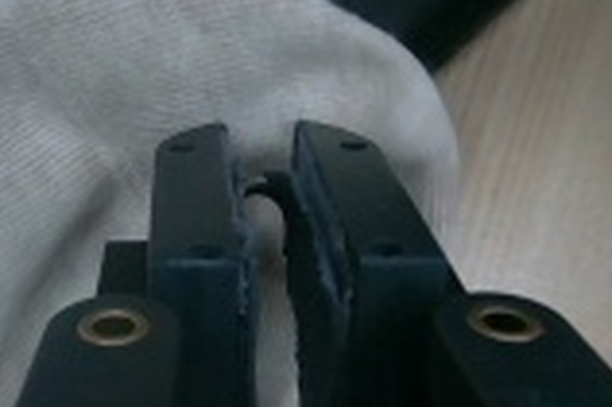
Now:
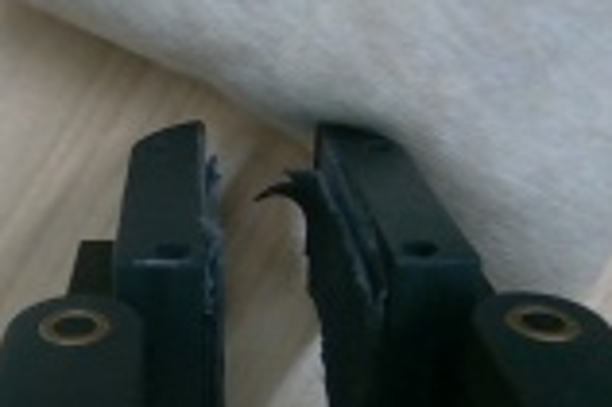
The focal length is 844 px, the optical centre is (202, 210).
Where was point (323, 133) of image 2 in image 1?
on the gripper
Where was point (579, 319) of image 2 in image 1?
on the gripper
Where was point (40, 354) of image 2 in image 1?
on the gripper
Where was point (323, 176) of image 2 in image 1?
on the gripper
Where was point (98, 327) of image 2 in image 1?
on the gripper
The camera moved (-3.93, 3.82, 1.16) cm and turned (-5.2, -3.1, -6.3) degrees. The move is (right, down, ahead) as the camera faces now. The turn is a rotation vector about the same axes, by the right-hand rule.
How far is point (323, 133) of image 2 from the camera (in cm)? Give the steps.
Match in image 1: it moves with the camera, so can't triangulate
Depth by eye ≈ 8.8 cm
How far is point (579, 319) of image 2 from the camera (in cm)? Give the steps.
Match in image 1: it moves with the camera, so can't triangulate
Depth by eye ≈ 7.0 cm
